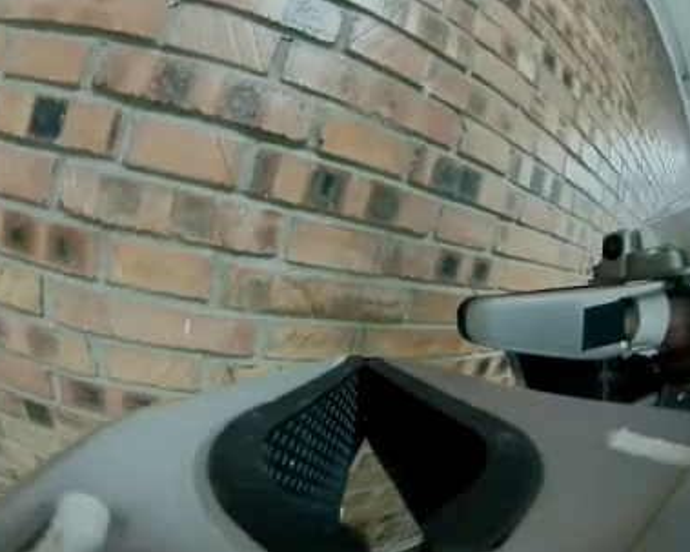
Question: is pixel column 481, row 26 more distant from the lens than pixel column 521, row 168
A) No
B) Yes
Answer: A

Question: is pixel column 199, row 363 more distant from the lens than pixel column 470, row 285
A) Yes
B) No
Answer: B

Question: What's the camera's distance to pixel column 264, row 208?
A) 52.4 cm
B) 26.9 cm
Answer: B

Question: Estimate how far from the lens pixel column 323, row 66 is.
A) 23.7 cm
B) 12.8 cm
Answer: A

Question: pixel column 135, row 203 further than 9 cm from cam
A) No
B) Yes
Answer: B

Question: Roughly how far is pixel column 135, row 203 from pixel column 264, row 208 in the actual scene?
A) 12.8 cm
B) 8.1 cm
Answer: A

